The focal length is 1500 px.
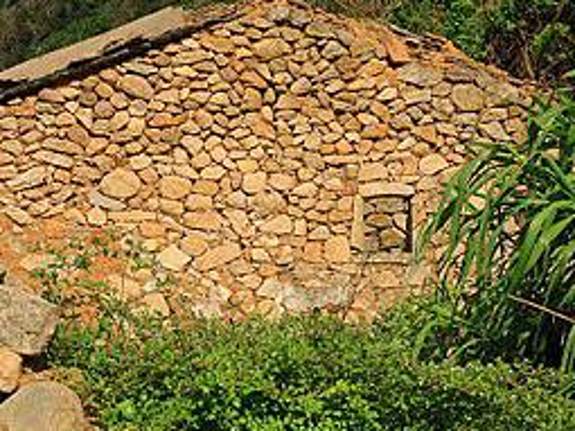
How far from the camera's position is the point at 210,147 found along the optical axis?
14094mm

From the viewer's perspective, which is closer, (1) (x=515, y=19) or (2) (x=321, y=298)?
(2) (x=321, y=298)

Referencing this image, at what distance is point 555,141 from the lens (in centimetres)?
722

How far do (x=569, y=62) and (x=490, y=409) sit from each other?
12.2m

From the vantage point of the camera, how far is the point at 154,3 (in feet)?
88.0

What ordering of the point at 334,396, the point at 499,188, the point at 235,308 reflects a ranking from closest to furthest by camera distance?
the point at 334,396
the point at 499,188
the point at 235,308

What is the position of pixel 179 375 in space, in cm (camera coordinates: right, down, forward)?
(-44, 66, 612)

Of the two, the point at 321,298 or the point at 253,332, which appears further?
the point at 321,298

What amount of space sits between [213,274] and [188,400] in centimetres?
780

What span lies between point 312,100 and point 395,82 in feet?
2.61

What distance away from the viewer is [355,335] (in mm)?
6779

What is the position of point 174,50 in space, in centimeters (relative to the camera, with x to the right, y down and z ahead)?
(-106, -155, 1408)

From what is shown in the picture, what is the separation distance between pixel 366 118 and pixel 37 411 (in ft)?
28.6

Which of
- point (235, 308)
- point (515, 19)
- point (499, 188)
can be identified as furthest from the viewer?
point (515, 19)

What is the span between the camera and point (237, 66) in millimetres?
14175

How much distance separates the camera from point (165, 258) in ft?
44.8

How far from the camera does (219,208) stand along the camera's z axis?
14.0m

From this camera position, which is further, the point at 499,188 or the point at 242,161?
the point at 242,161

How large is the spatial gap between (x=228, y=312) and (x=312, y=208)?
1607 millimetres

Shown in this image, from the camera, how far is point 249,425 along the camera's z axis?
19.6ft

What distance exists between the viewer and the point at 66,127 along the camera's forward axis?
1353 centimetres

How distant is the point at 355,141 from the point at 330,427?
8.39 metres

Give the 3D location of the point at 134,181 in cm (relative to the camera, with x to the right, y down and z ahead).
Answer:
(-141, -31, 1375)
